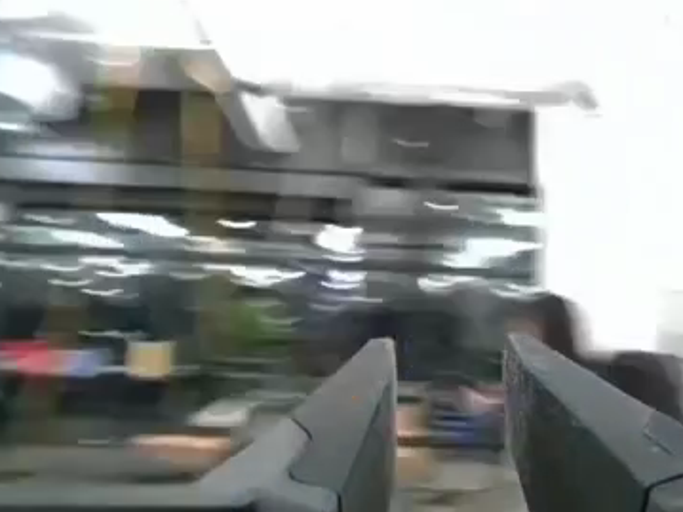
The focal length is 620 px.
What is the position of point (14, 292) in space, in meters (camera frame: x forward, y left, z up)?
(4.017, 2.045, -0.228)

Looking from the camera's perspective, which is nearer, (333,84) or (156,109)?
(333,84)

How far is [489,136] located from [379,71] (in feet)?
2.945

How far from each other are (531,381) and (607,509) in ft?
0.081

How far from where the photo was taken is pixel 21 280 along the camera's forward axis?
13.208 ft

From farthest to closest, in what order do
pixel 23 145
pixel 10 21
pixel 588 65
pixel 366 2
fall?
pixel 23 145 > pixel 10 21 > pixel 588 65 > pixel 366 2

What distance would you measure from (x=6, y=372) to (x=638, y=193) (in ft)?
12.724

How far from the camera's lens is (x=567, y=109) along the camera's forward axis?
3668 mm

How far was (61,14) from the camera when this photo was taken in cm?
352.2

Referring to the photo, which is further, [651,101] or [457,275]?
[457,275]

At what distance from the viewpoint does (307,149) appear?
4.091m

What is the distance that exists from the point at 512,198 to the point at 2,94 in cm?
334.5

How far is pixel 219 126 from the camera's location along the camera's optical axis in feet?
13.602

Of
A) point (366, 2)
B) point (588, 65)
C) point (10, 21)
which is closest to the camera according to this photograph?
point (366, 2)

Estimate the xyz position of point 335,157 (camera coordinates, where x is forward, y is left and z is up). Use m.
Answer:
(4.073, 0.028, 0.649)

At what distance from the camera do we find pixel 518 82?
3661mm

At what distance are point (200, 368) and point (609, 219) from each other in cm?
255.2

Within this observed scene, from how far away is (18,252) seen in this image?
404.8cm

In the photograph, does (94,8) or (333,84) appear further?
(333,84)

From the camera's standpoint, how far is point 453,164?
4021 millimetres

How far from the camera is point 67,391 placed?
3.851 m

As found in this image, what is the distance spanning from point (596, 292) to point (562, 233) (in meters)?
0.410

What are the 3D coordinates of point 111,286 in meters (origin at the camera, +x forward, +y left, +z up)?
(3.967, 1.430, -0.191)
